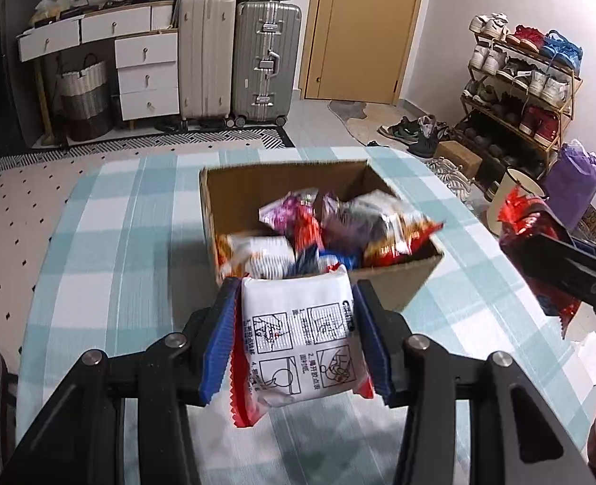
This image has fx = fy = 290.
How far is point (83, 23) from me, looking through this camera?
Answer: about 954 mm
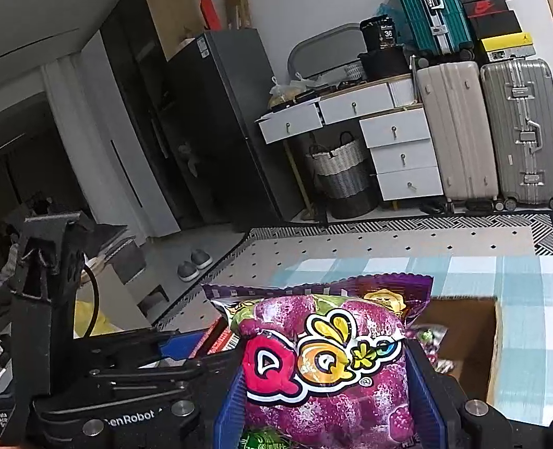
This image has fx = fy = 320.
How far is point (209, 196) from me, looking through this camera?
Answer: about 2785 mm
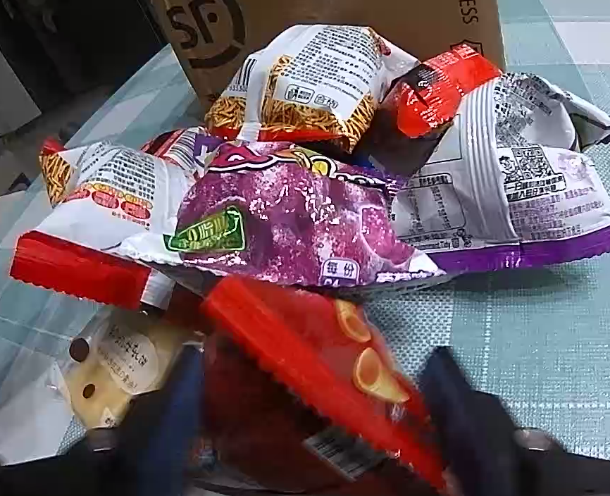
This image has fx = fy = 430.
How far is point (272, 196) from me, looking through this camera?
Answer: about 123 mm
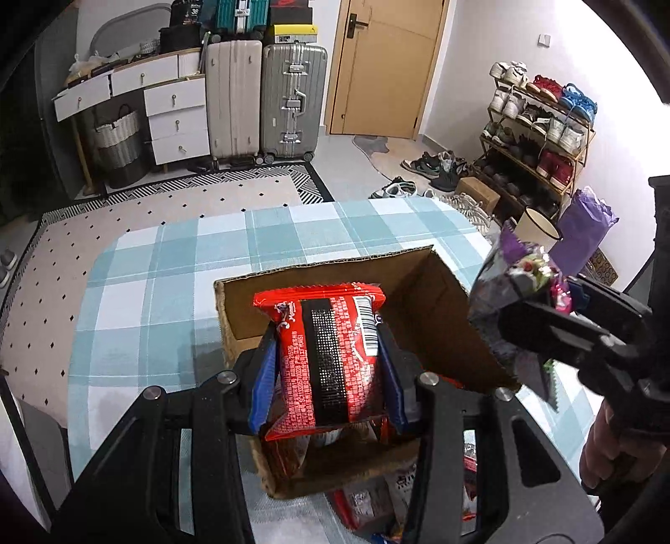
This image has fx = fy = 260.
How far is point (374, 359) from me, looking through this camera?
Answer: about 95 mm
